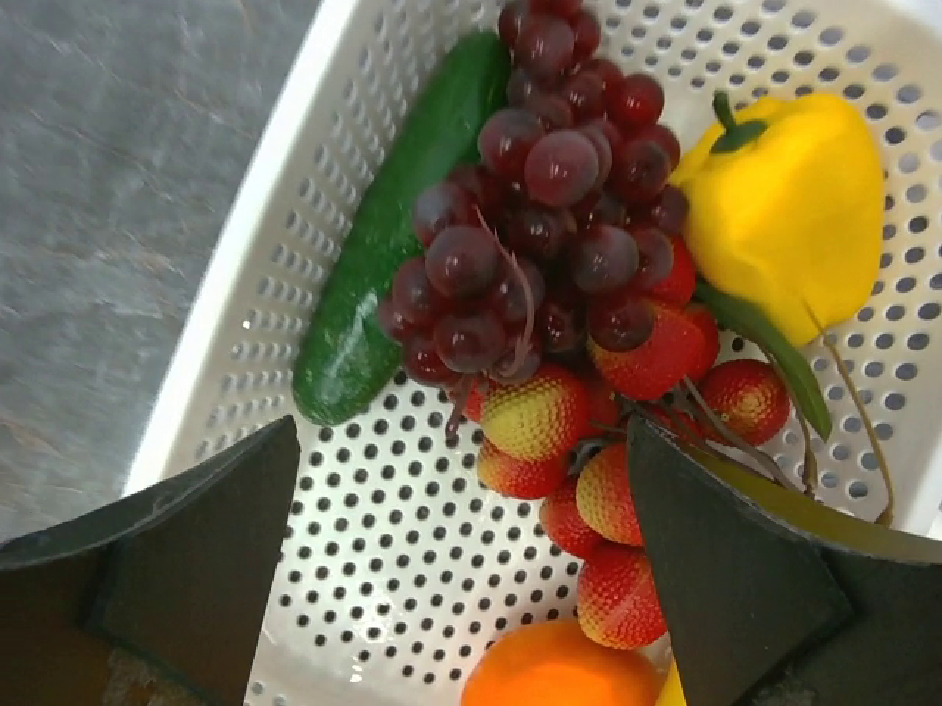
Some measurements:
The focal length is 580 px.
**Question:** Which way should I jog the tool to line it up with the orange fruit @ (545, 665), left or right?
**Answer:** Right

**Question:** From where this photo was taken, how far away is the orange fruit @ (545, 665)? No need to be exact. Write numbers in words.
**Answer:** Two hundred sixteen millimetres

